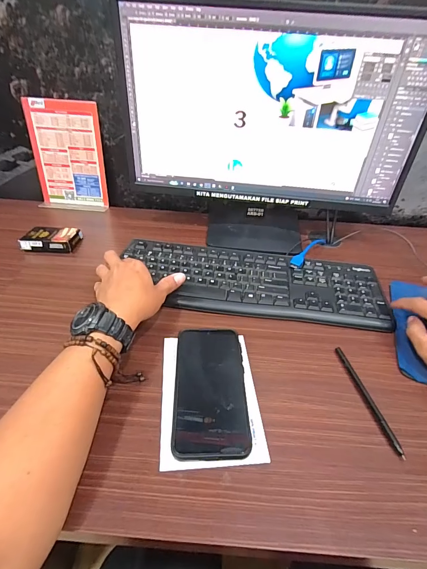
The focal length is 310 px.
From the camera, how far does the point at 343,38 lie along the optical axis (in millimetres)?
448

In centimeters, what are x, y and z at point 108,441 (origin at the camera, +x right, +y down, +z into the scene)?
(-10.6, 15.9, 31.5)

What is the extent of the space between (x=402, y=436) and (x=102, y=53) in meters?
0.757

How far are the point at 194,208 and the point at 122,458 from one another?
0.577m

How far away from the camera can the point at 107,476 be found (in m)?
0.290

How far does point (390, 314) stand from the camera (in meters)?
0.457

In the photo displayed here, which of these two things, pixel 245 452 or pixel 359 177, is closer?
pixel 245 452

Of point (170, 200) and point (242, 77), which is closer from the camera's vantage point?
point (242, 77)

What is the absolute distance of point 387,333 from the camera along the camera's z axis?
44.5 centimetres

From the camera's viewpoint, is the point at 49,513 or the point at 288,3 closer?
the point at 49,513

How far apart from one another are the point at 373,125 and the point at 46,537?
25.78 inches

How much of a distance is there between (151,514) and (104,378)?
126 mm

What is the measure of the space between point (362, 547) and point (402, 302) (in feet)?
0.955

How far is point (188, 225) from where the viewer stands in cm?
67.6

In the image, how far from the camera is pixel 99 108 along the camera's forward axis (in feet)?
2.061

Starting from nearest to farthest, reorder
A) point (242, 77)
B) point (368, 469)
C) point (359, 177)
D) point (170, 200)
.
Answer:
point (368, 469) → point (242, 77) → point (359, 177) → point (170, 200)

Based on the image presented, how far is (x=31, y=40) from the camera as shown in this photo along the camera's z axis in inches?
22.43

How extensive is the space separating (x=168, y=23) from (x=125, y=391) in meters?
0.519

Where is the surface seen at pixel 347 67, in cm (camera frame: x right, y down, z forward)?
(20.2, -32.6, 46.8)

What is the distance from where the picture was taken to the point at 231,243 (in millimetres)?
611

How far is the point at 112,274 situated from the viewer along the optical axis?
40.7 centimetres

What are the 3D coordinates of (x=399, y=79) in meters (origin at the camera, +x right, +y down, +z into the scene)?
(0.280, -0.309, 0.468)

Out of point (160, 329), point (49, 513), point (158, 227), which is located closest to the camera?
point (49, 513)
